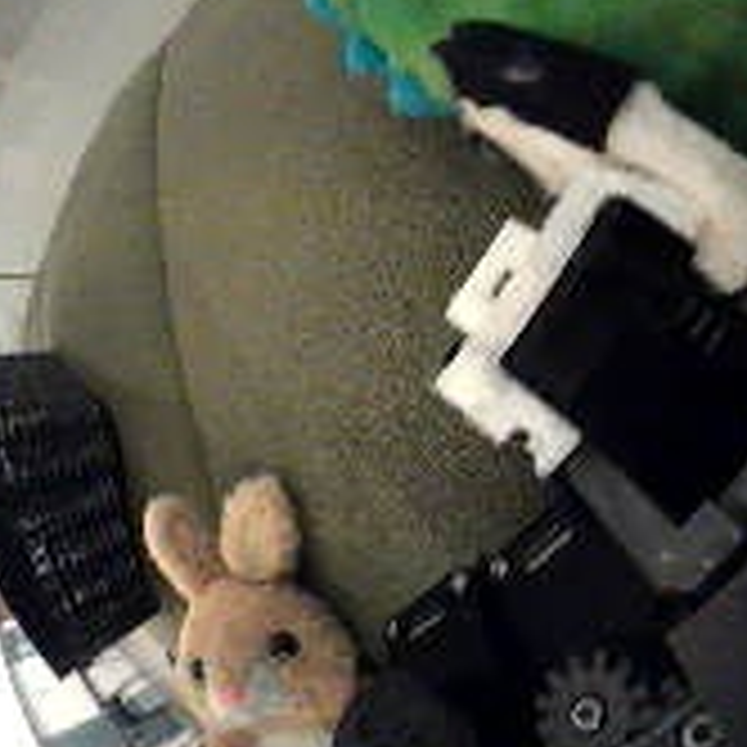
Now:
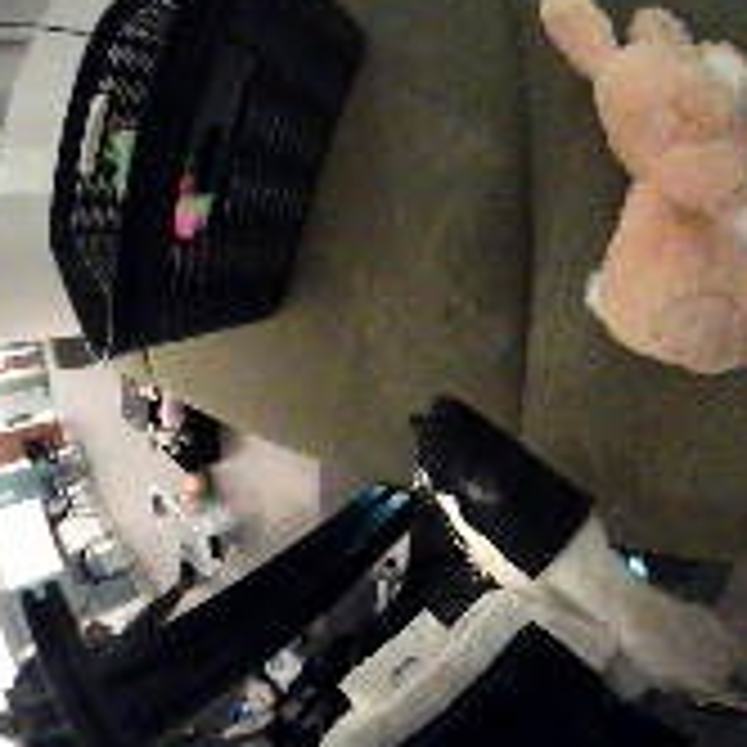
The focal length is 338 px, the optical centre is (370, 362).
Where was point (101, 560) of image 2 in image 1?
[137, 700]
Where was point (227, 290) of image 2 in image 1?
[116, 626]
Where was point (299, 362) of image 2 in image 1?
hidden
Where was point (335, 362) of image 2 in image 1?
hidden
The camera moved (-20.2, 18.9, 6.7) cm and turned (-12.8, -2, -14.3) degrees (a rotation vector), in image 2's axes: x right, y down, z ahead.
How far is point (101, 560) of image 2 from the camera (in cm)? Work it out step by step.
In image 1: (137, 700)
Lens distortion: too large to triangulate
Depth: about 369.9 cm
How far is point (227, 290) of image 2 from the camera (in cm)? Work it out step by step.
In image 1: (116, 626)
Lens distortion: too large to triangulate
Depth: about 21.7 cm
